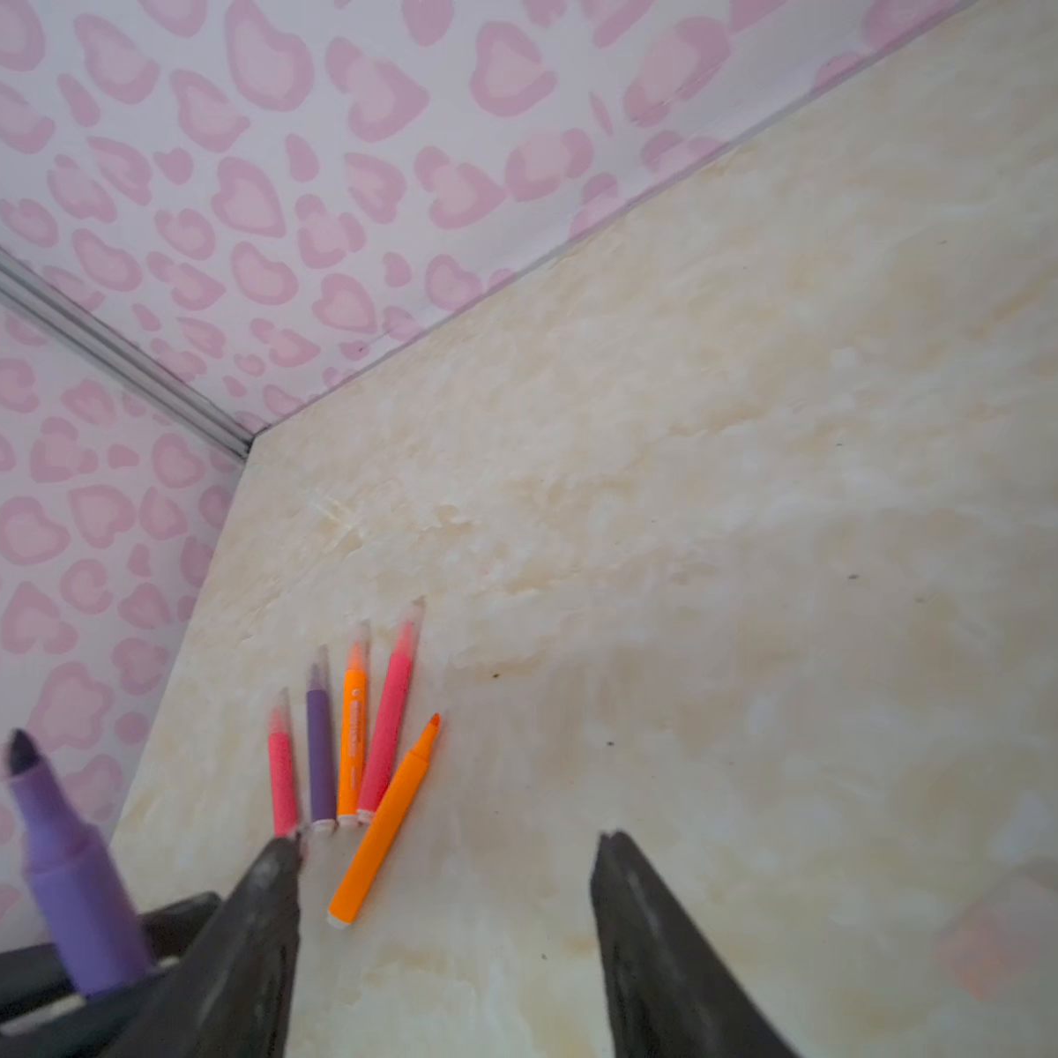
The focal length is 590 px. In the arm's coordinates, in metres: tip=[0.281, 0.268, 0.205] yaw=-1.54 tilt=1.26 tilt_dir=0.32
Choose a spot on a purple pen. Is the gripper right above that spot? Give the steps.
Purple pen: at (67, 861)
Where the gripper would land: (802, 962)
Gap right in the image ≈ -0.077 m
Gap up in the image ≈ 0.008 m
Image right, in the arm's axes = (cos(yaw), sin(yaw)) = (cos(-1.54), sin(-1.54)) = (0.031, -1.000)
Image up, in the arm's axes = (-sin(yaw), cos(yaw)) = (1.000, 0.031)
Move = gap right · image right + gap up · image up = -0.077 · (0.031, -1.000) + 0.008 · (1.000, 0.031) = (0.006, 0.077) m
Goal = tip + move = (0.281, 0.268) + (0.006, 0.077) = (0.287, 0.345) m
Length of the move = √(0.006² + 0.077²) = 0.077 m
Lined up (within 0.02 m)? 0.077 ≥ 0.02, so no
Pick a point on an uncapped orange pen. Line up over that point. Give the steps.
Uncapped orange pen: at (388, 823)
Where the gripper would land: (802, 962)
Gap right in the image ≈ -0.195 m
Gap up in the image ≈ 0.074 m
Image right, in the arm's axes = (cos(yaw), sin(yaw)) = (cos(-1.54), sin(-1.54)) = (0.031, -1.000)
Image up, in the arm's axes = (-sin(yaw), cos(yaw)) = (1.000, 0.031)
Move = gap right · image right + gap up · image up = -0.195 · (0.031, -1.000) + 0.074 · (1.000, 0.031) = (0.068, 0.197) m
Goal = tip + move = (0.281, 0.268) + (0.068, 0.197) = (0.349, 0.465) m
Length of the move = √(0.068² + 0.197²) = 0.208 m
Lined up before the move (within 0.02 m)? 0.208 ≥ 0.02, so no
